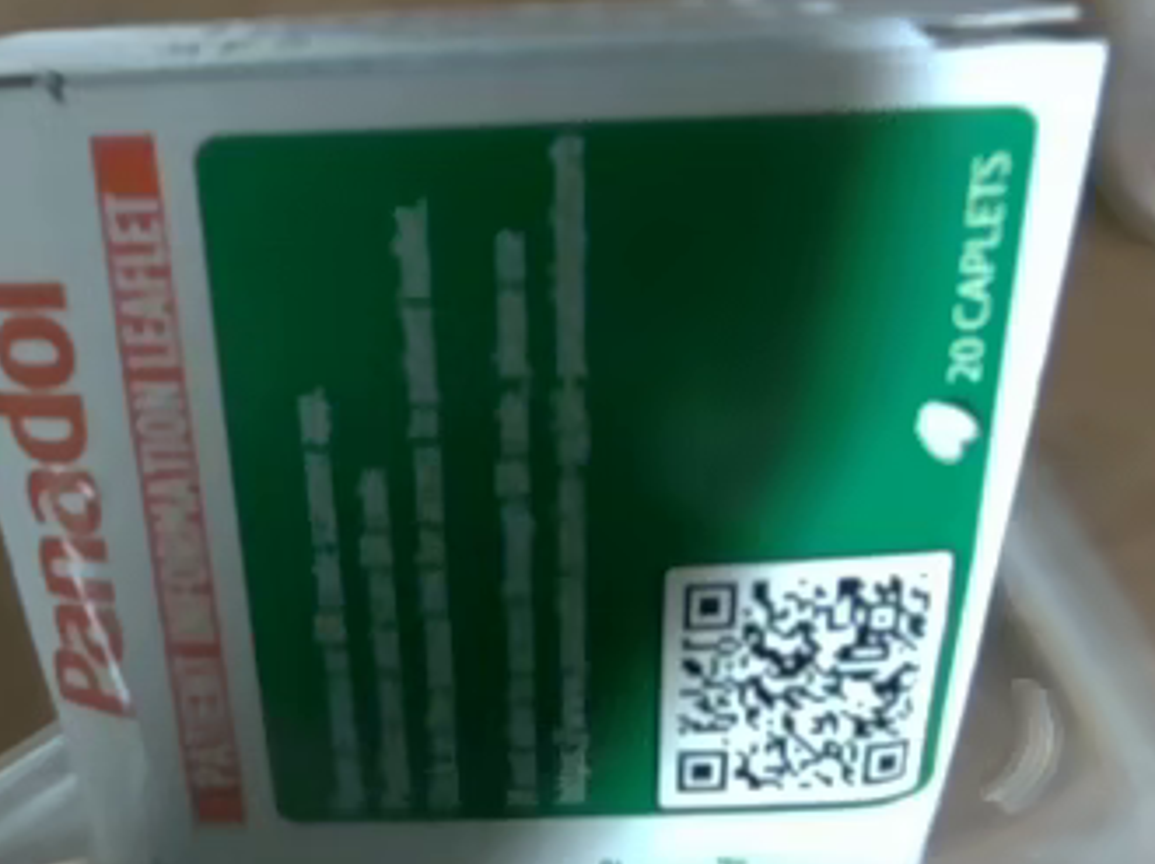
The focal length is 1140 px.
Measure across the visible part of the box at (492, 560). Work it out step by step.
Real size ≈ 4.7 cm
Edges: (16, 579), (999, 540)
Size in the image = √((999 - 16)² + (579 - 540)²) = 984 px
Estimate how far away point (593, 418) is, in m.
0.050
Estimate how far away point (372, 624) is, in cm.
5.5
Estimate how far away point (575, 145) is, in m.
0.045
